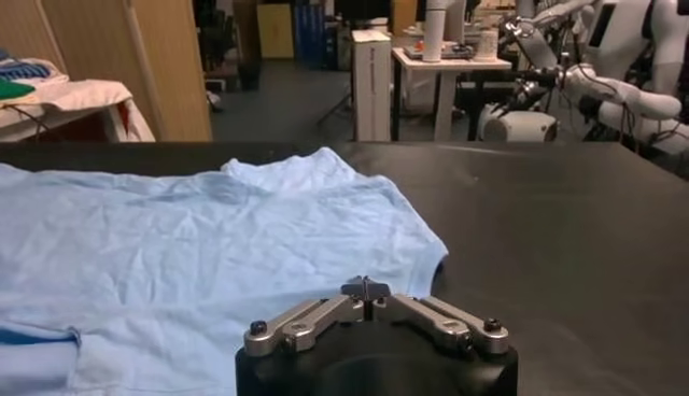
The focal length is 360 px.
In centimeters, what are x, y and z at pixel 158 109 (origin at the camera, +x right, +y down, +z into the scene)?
(-115.8, -58.0, 216.6)

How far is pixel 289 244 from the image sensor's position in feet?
1.05

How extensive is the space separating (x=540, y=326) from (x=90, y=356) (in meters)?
0.29

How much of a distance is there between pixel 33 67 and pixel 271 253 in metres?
1.22

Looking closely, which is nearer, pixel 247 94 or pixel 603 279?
pixel 603 279

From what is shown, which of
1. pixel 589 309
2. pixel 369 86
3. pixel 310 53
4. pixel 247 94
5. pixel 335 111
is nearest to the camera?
pixel 589 309

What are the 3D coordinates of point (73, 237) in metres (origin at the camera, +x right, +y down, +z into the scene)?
(-0.262, 0.032, 0.336)

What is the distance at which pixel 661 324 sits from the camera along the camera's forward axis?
9.50 inches

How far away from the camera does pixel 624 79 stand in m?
1.51

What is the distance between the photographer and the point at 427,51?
1.25m

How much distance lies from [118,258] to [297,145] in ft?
0.99

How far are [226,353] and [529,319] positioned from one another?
8.07 inches

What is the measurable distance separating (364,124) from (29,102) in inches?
36.16

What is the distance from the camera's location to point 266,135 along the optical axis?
122.61 inches

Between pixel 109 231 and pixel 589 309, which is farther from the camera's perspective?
pixel 109 231

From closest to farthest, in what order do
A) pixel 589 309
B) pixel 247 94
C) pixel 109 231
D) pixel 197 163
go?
pixel 589 309 < pixel 109 231 < pixel 197 163 < pixel 247 94

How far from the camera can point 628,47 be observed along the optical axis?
1.44 meters

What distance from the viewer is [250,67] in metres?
4.76

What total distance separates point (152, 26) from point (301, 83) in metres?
3.03

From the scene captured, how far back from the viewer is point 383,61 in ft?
3.79

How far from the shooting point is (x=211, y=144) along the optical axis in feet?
1.83

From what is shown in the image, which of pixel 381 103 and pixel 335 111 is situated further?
pixel 335 111

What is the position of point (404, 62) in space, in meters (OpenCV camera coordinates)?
(0.205, -0.504, 1.269)
